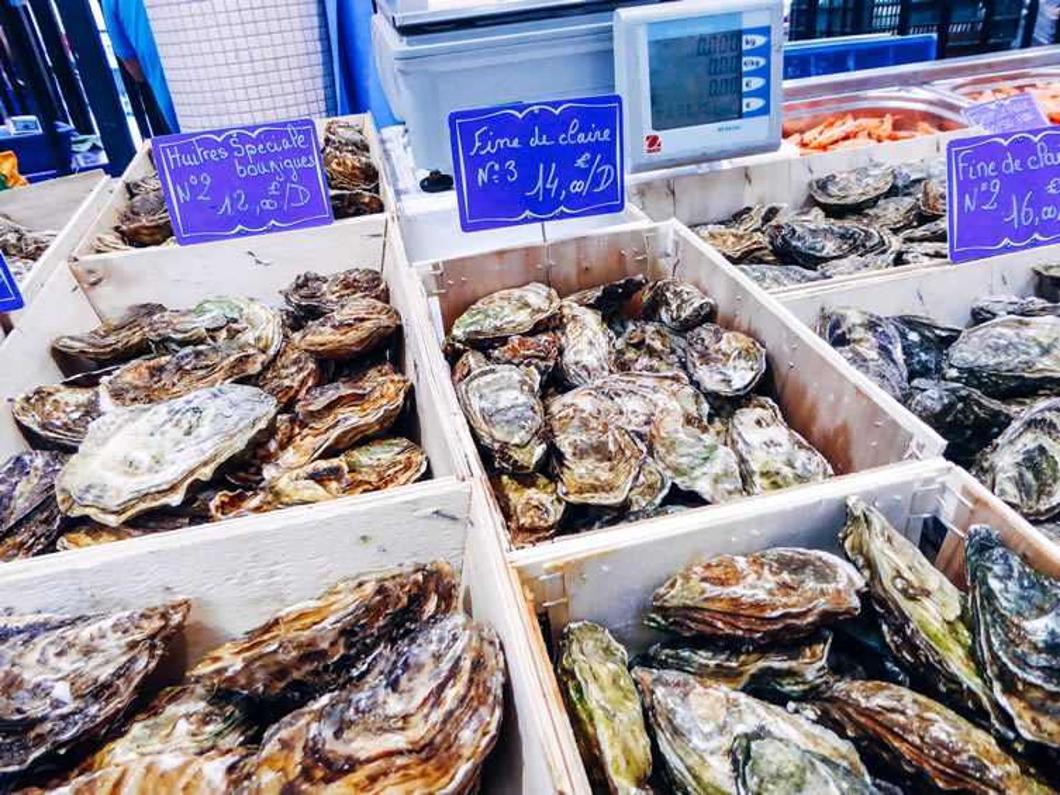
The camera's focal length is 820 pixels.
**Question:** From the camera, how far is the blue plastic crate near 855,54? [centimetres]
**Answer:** 128.9 centimetres or so.

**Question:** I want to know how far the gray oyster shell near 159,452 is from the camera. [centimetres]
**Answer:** Roughly 46.4 centimetres.

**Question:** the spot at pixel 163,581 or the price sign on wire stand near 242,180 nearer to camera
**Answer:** It's the spot at pixel 163,581.

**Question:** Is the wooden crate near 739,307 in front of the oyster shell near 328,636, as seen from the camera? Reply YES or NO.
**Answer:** NO

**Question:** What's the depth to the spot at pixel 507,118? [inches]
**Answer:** 22.6 inches or so.

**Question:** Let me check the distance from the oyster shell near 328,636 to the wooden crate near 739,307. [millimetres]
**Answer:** The distance is about 363 millimetres.

